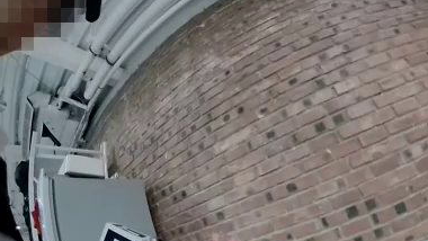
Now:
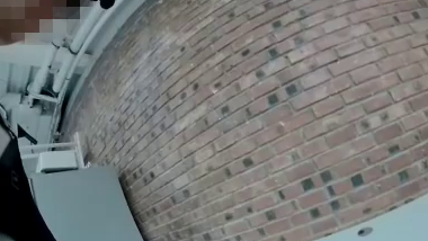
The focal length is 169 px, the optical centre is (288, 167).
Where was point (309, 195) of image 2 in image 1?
[353, 223]
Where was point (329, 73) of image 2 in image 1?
[374, 105]
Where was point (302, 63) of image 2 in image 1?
[348, 95]
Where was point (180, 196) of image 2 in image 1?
[213, 218]
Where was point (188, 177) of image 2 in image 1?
[225, 199]
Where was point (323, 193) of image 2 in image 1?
[368, 221]
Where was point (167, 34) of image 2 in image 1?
[210, 57]
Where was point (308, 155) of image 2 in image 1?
[353, 183]
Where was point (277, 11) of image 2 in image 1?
[322, 44]
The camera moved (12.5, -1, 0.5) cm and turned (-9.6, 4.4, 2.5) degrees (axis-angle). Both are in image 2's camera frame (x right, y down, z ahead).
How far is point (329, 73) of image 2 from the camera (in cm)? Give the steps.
In image 1: (374, 105)
Lens distortion: too large to triangulate
Depth ≈ 57.8 cm
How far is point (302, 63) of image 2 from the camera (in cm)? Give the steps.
In image 1: (348, 95)
Lens distortion: too large to triangulate
Depth ≈ 58.6 cm
